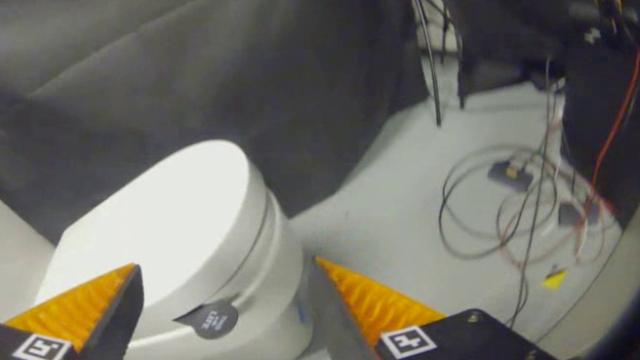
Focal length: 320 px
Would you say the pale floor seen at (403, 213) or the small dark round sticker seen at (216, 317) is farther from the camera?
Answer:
The pale floor.
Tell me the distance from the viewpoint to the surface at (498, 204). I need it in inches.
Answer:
Roughly 30.8 inches.
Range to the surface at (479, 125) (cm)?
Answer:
Roughly 112.7 centimetres.
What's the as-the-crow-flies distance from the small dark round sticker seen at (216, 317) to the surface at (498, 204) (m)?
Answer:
Roughly 0.789 metres.
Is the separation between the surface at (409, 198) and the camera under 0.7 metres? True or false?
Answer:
False.
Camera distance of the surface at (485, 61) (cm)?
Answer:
Roughly 103.0 centimetres.
